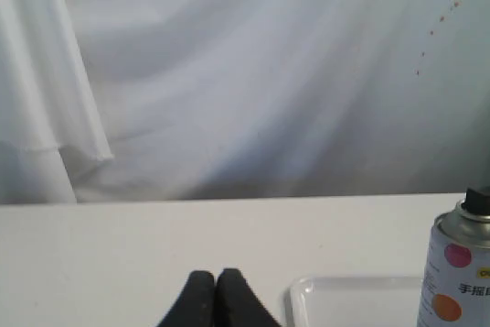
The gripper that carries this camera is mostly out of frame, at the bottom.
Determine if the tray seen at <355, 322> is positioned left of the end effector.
no
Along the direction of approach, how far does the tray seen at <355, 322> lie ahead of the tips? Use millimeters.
280mm
